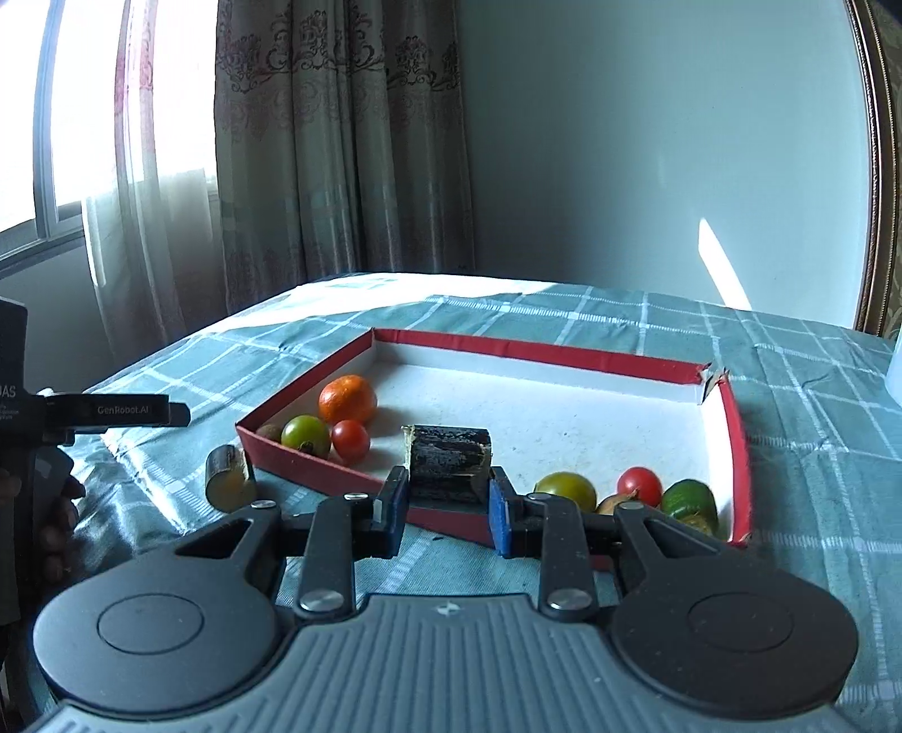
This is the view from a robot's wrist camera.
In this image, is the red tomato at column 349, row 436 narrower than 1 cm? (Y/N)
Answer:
N
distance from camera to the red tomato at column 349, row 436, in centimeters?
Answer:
26.7 cm
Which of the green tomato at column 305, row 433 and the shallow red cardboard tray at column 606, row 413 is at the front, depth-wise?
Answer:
the green tomato
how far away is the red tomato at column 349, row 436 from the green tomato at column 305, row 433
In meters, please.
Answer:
0.029 m
